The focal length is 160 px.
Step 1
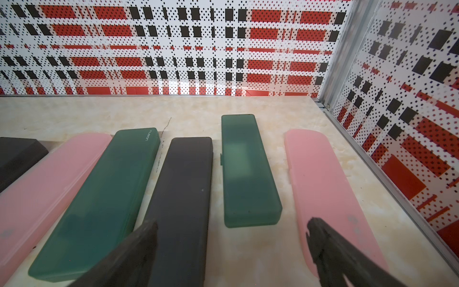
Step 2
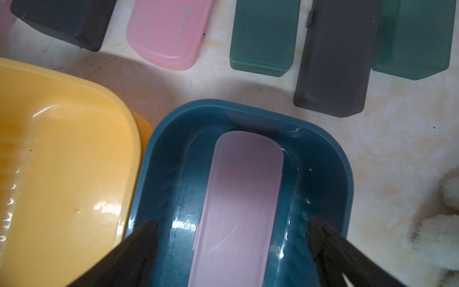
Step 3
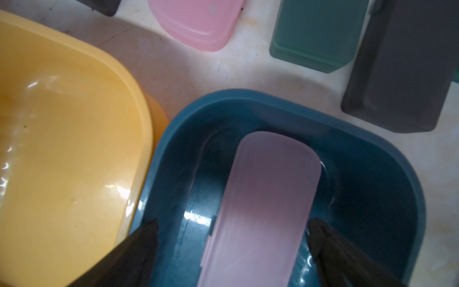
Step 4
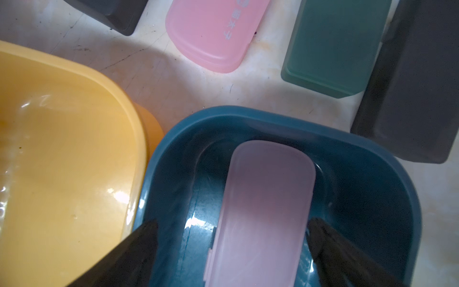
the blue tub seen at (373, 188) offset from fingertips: 10.1cm right / 0.5cm up / 3.2cm forward.
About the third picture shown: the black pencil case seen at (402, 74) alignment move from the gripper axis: 14.5cm right / 7.4cm up.
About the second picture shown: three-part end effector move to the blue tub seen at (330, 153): 8.2cm right / 1.7cm up / 6.0cm forward.
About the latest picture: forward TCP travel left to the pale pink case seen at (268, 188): 4.4cm.
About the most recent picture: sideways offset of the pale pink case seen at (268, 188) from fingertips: 2.7cm right.
